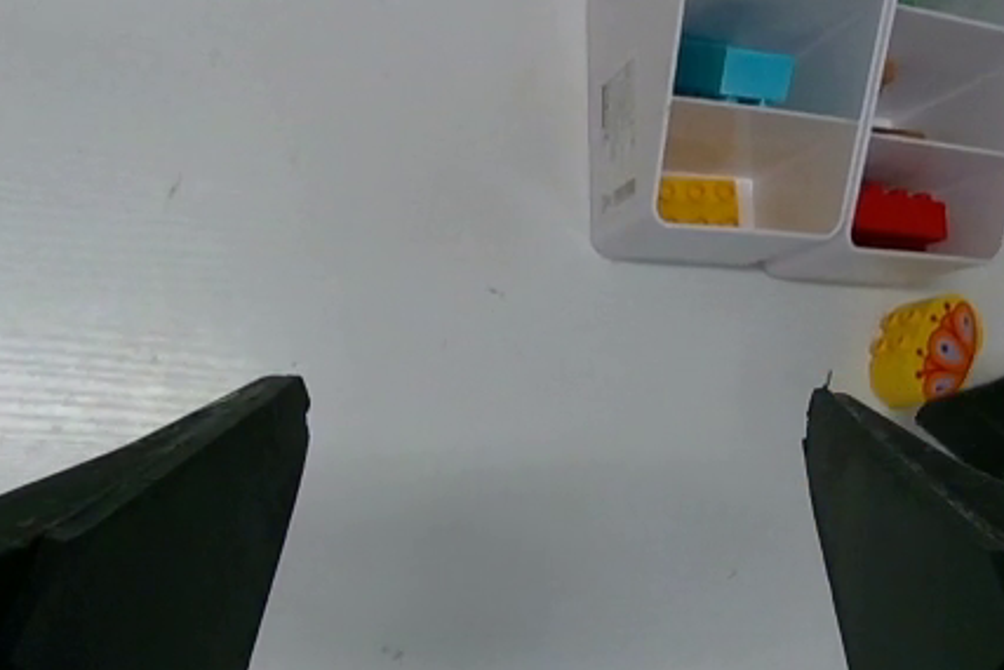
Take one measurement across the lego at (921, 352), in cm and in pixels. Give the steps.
Real size ≈ 5.9 cm
Opposite edges: (871, 364), (981, 338)
Size in the image = √((981 − 871)² + (364 − 338)²) = 113 px
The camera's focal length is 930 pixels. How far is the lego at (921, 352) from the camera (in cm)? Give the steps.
Depth = focal length × real size ÷ size in the image = 930 × 5.9 ÷ 113 = 48.6 cm
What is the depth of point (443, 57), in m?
0.43
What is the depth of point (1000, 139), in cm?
45.2
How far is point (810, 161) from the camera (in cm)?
43.2
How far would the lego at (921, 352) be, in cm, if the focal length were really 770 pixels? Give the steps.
Depth = focal length × real size ÷ size in the image = 770 × 5.9 ÷ 113 = 40.2 cm
